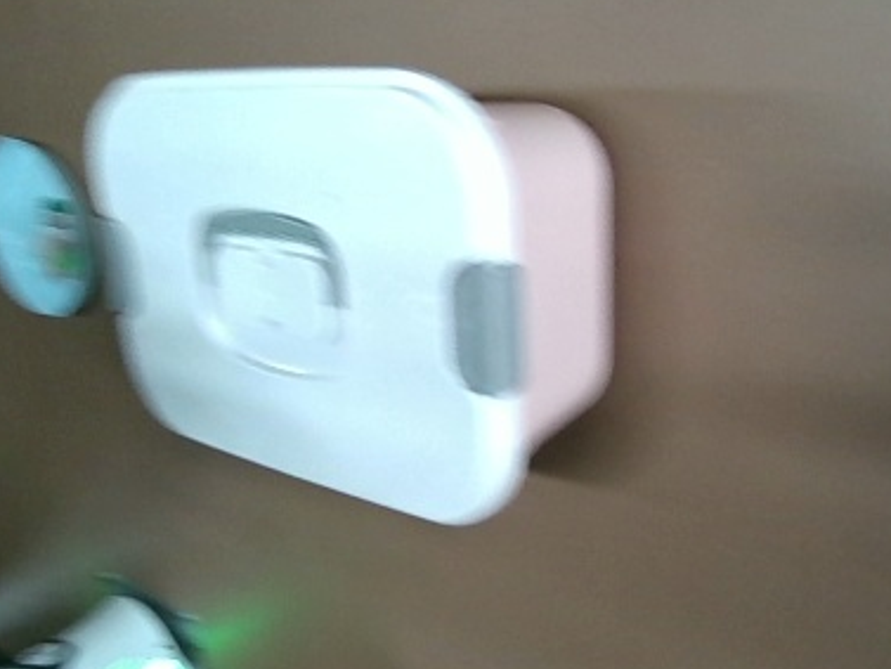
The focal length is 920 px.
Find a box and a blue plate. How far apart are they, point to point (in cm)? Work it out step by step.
Box: at (315, 289), depth ≈ 50.6 cm
Blue plate: at (27, 223), depth ≈ 94.8 cm
Offset in the image plane ≈ 43.0 cm
Depth offset = 94.8 - 50.6 = 44.2 cm
Distance = sqrt(offset in the image plane^2 + depth offset^2) = sqrt(43.0^2 + 44.2^2) = 61.7 cm
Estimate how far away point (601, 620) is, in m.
0.663
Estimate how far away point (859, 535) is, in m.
0.528
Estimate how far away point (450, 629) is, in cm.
76.6
